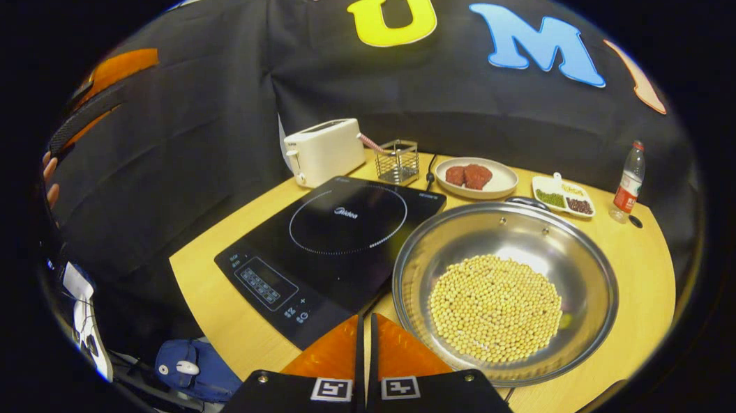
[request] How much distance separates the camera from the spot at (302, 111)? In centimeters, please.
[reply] 80.2 centimeters
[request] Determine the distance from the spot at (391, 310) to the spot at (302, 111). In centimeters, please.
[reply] 85.6 centimeters
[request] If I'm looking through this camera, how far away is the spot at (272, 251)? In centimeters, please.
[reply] 29.4 centimeters
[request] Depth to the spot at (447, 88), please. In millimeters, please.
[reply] 545 millimeters
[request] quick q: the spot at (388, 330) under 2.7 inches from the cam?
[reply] nope
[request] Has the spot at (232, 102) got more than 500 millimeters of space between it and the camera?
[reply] yep
